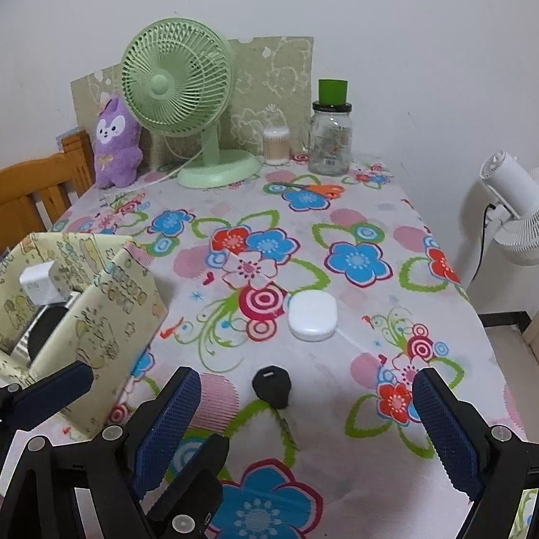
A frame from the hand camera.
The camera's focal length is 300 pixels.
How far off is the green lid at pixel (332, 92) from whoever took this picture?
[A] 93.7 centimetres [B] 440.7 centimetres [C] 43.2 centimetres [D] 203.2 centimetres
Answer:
C
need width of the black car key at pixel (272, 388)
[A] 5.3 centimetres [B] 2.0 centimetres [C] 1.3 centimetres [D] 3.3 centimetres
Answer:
D
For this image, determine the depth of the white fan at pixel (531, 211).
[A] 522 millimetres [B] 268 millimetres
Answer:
A
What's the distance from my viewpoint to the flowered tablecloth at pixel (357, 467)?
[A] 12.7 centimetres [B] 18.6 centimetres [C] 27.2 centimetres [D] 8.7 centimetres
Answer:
B
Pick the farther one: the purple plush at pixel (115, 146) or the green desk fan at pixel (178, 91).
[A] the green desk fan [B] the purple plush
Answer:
B
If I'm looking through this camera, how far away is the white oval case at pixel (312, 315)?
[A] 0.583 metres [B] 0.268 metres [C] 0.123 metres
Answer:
B
